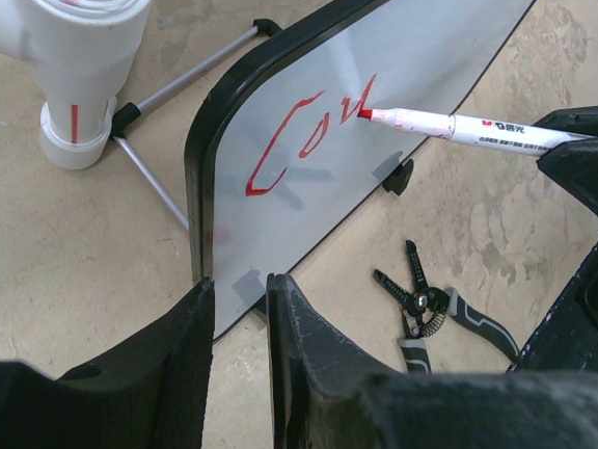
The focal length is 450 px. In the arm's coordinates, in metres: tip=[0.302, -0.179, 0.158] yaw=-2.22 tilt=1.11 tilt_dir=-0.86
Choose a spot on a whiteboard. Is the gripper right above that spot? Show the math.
Whiteboard: pixel (395, 49)
Going straight down, the gripper lands at: (165, 294)
Error right in the picture ~ 0.030 m
Error up in the picture ~ 0.068 m
Picture right, in the arm's axes = (cos(yaw), sin(yaw)) = (cos(-2.22), sin(-2.22)) = (-0.605, -0.797)
Picture up, in the arm's axes = (-sin(yaw), cos(yaw)) = (0.797, -0.605)
Move = error right * picture right + error up * picture up = 0.030 * (-0.605, -0.797) + 0.068 * (0.797, -0.605) = (0.036, -0.065) m
New position = tip + move = (0.302, -0.179) + (0.036, -0.065) = (0.338, -0.244) m
Length of the move = sqrt(0.036**2 + (-0.065)**2) = 0.074 m
Lined up (within 0.02 m)? 0.074 >= 0.02, so no
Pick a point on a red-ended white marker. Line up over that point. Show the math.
Red-ended white marker: pixel (513, 137)
Going straight down, the gripper lands at: (165, 294)
Error right in the picture ~ 0.075 m
Error up in the picture ~ 0.045 m
Picture right, in the arm's axes = (cos(yaw), sin(yaw)) = (cos(-2.22), sin(-2.22)) = (-0.605, -0.797)
Picture up, in the arm's axes = (-sin(yaw), cos(yaw)) = (0.797, -0.605)
Move = error right * picture right + error up * picture up = 0.075 * (-0.605, -0.797) + 0.045 * (0.797, -0.605) = (-0.010, -0.087) m
New position = tip + move = (0.302, -0.179) + (-0.010, -0.087) = (0.292, -0.266) m
Length of the move = sqrt((-0.010)**2 + (-0.087)**2) = 0.088 m
Already lined up (within 0.02 m)? 0.088 >= 0.02, so no
